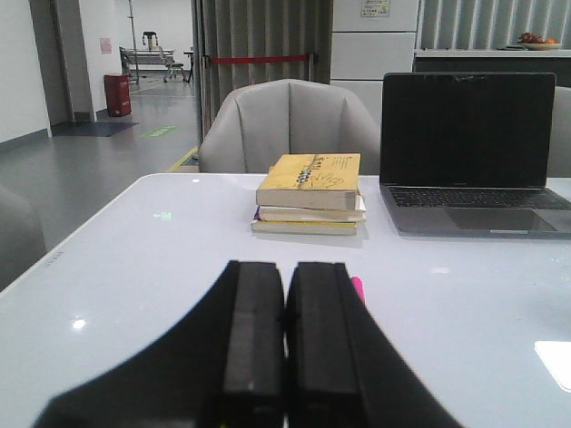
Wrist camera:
depth reading for the spot at pixel [497, 235] (inches): 25.2
camera distance difference the spot at pixel [392, 332] vs the spot at pixel [221, 380] (inches): 14.4
distance from camera to the spot at pixel [365, 374] (inches): 3.0
depth to the spot at pixel [15, 238] (inches): 28.8
the spot at pixel [374, 161] distance from viewpoint (inches): 43.6
